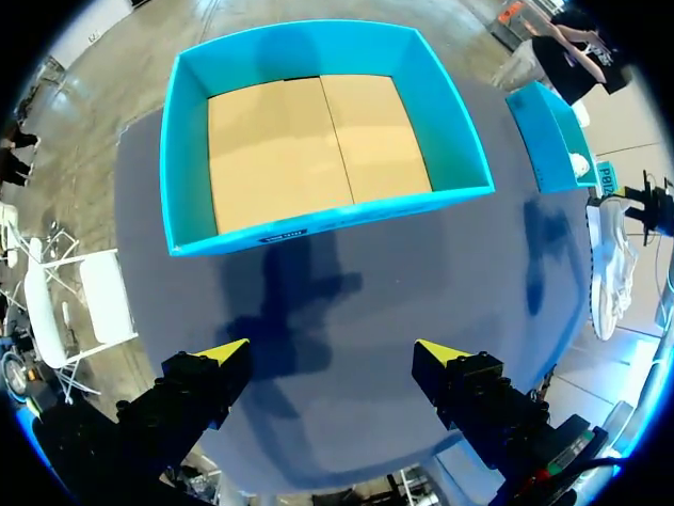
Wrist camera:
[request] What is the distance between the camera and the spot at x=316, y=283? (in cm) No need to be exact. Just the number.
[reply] 33
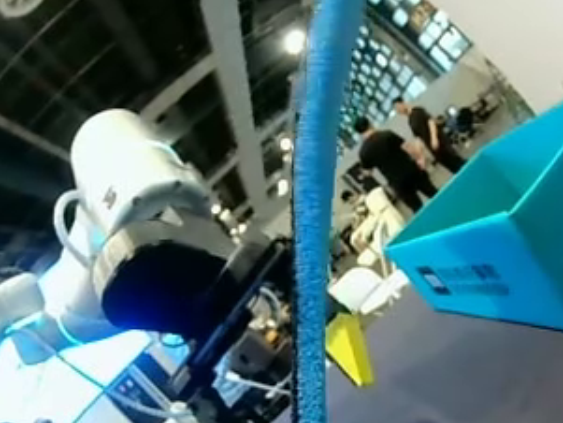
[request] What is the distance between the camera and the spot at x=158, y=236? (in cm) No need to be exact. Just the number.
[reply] 22
